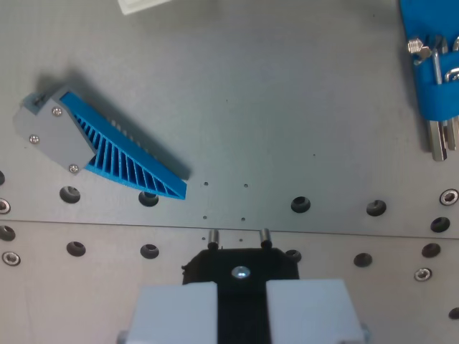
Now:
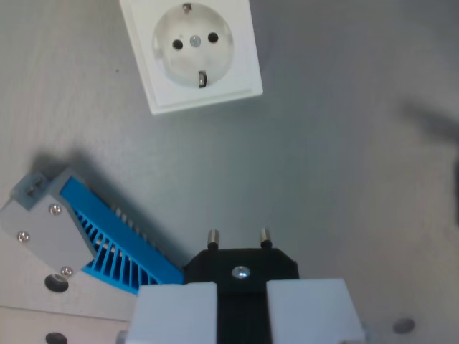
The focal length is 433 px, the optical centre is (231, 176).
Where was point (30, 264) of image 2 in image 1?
[46, 178]
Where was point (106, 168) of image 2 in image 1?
[98, 82]
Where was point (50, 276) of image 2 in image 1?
[63, 189]
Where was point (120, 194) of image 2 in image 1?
[113, 106]
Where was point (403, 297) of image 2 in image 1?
[371, 182]
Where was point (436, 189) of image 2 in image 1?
[384, 74]
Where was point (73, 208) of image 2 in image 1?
[72, 112]
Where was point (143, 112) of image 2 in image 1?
[122, 27]
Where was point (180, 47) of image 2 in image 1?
out of view
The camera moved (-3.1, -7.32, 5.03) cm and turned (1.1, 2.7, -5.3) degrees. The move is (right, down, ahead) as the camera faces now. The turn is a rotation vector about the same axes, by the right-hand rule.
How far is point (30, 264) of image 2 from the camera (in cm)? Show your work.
In image 1: (46, 178)
Lens distortion: small
With the camera's turn undone = (46, 178) rotated by (-1.1, -2.7, 5.3) degrees = (22, 168)
Parallax in y = 168 - 264 = -96 px
Pixels from centre = 168 - 176 = -8 px
Depth = (focal length × move down - pixels from centre × move ahead) / parallax = (433 × (-7.32) - (-8) × 5.03) / (-96) = (-3169.56 - (-40.24)) / (-96) = -3129.32 / (-96) = 32.6 cm
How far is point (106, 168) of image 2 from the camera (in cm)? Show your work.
In image 1: (98, 82)
Lens distortion: small
With the camera's turn undone = (98, 82) rotated by (-1.1, -2.7, 5.3) degrees = (85, 76)
Parallax in y = 76 - 168 = -92 px
Pixels from centre = 76 - 176 = -100 px
Depth = (focal length × move down - pixels from centre × move ahead) / parallax = (433 × (-7.32) - (-100) × 5.03) / (-92) = (-3169.56 - (-503)) / (-92) = -2666.56 / (-92) = 29.0 cm
